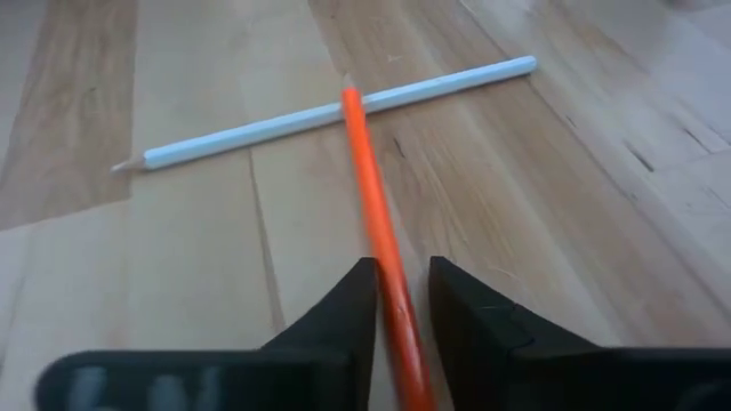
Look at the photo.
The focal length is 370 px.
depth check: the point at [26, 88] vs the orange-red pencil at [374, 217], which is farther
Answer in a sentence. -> That's the point at [26, 88].
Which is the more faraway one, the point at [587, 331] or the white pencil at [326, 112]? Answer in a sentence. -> The white pencil at [326, 112] is the farther one.
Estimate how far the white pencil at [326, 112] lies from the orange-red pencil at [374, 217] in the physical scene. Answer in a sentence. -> It's about 5.2 cm.
